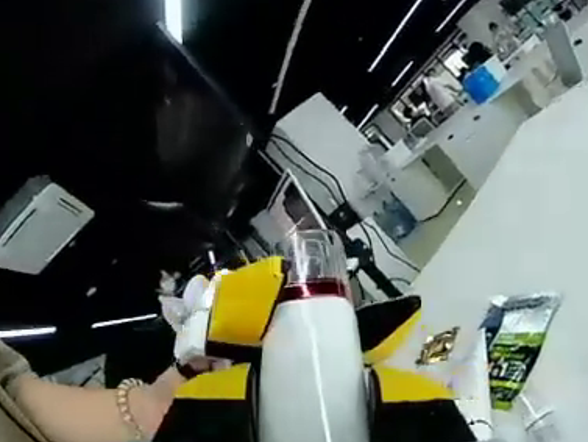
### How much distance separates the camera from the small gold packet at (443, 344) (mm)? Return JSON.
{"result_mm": 405}

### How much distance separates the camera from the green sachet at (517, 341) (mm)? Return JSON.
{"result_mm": 280}

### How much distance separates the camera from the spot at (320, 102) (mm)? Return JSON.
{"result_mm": 5081}

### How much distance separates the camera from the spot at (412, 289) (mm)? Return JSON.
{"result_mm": 667}

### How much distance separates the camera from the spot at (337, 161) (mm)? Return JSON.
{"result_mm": 4777}

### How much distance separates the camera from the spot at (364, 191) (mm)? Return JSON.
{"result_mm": 4499}

